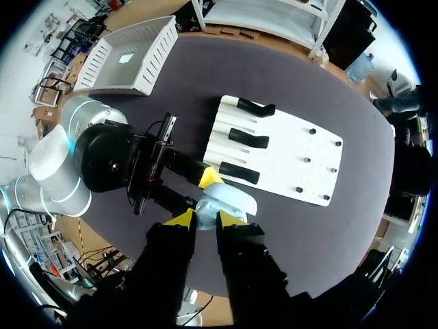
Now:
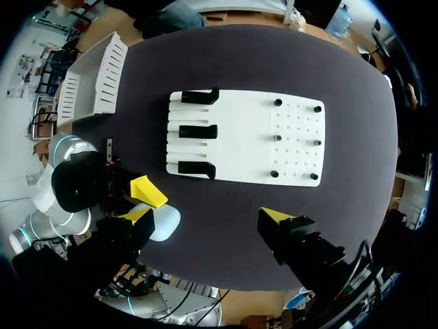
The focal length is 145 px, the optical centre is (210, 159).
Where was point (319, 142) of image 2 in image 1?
[335, 170]
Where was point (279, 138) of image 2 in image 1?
[309, 161]
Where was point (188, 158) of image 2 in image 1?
[229, 161]
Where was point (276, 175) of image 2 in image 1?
[301, 191]
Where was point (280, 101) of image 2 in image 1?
[314, 130]
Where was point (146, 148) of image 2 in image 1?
[181, 141]
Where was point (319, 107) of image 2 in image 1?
[339, 143]
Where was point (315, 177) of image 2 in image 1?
[327, 198]
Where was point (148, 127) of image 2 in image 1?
[189, 120]
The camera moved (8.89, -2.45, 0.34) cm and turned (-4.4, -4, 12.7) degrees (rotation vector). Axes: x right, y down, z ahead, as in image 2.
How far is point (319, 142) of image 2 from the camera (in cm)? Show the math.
Match in image 1: (335, 170)
Lens distortion: too large to triangulate
Depth ~ 20.0 cm
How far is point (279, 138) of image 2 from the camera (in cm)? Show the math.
Match in image 1: (309, 161)
Lens distortion: too large to triangulate
Depth ~ 21.7 cm
